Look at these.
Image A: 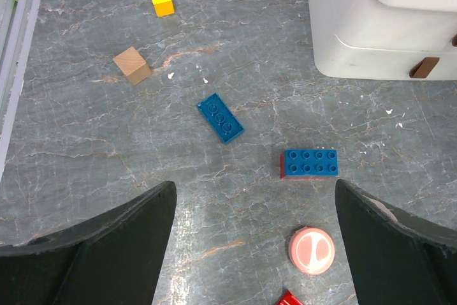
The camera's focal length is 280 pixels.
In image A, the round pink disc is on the right.
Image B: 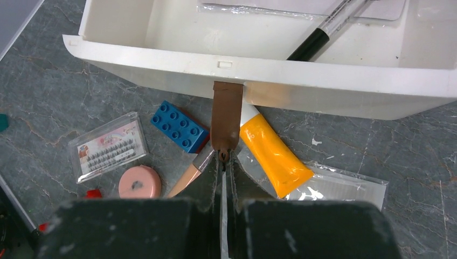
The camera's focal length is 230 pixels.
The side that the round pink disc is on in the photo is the left.
